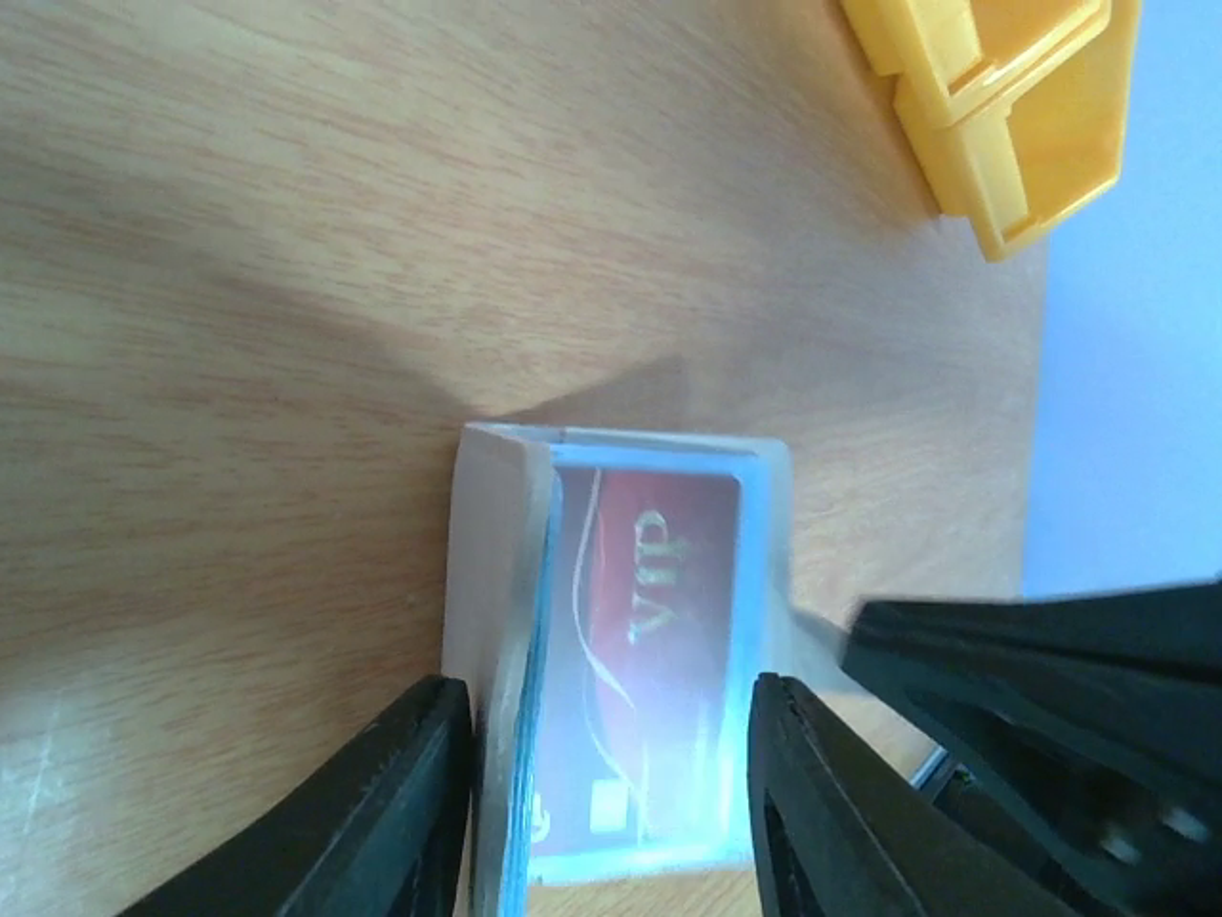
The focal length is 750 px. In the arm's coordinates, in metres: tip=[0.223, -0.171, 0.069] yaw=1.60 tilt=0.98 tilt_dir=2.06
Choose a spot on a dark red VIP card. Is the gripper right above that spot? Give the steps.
Dark red VIP card: pixel (642, 574)
Spot straight below the gripper: (328, 622)
Offset right in the picture ~ 0.058 m
Offset up in the picture ~ 0.001 m
Picture right, in the arm's axes = (cos(yaw), sin(yaw)) = (cos(1.60), sin(1.60)) = (-0.029, 1.000)
Picture up, in the arm's axes = (-sin(yaw), cos(yaw)) = (-1.000, -0.029)
Move = offset right * picture right + offset up * picture up = 0.058 * (-0.029, 1.000) + 0.001 * (-1.000, -0.029) = (-0.003, 0.058) m
New position = tip + move = (0.223, -0.171) + (-0.003, 0.058) = (0.220, -0.113) m
Distance to move = sqrt((-0.003)**2 + 0.058**2) = 0.058 m
Lined up (within 0.02 m)? 0.058 >= 0.02, so no
